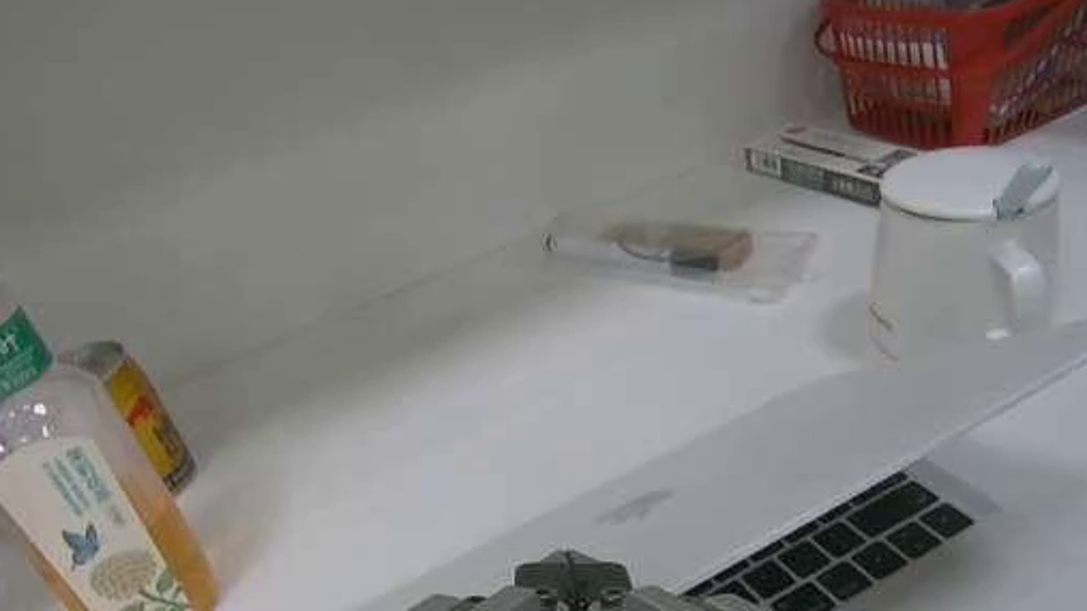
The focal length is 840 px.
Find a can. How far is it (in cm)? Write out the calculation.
Position in the image: (164, 434)
Opposite edges: (86, 345), (194, 475)
Span in the image = √((194 - 86)² + (475 - 345)²) = 169 px
Real span ≈ 10.0 cm
Depth = focal length × real span / span in the image = 840 × 10.0 / 169 = 49.7 cm
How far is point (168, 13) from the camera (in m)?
0.52
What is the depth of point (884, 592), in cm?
34.1
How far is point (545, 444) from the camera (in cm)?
48.1
